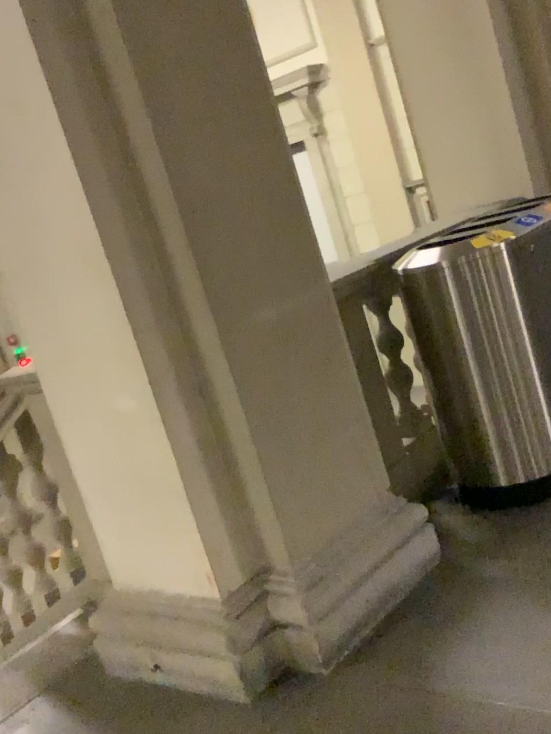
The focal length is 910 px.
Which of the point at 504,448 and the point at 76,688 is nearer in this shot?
the point at 76,688

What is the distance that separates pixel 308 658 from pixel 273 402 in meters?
0.76

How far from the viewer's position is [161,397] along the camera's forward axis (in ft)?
8.66

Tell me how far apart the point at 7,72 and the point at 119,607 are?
1.74 m

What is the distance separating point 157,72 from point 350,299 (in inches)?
57.3

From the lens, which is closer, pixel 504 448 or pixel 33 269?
pixel 33 269

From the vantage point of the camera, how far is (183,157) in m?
2.63

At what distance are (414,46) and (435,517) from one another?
2.49 metres

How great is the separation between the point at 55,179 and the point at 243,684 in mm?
1560

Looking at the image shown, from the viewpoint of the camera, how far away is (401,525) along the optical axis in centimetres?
311

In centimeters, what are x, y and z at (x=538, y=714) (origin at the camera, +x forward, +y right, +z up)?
(221, 63, -84)

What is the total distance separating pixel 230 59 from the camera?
2801 mm

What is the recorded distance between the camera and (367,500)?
10.1 feet

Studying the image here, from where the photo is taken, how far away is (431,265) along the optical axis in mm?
3277

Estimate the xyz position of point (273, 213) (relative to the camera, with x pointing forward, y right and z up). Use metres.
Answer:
(2.88, -0.01, 0.49)

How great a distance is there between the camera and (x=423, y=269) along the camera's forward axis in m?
3.29

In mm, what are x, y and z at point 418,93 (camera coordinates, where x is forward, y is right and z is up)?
(4713, 751, 1431)

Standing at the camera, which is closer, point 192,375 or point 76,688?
point 192,375

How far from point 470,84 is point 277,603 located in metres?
2.89

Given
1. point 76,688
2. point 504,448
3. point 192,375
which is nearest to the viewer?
point 192,375

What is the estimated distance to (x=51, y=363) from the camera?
9.71 feet

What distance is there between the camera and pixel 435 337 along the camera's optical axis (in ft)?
11.1

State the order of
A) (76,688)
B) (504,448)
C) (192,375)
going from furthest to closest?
(504,448), (76,688), (192,375)
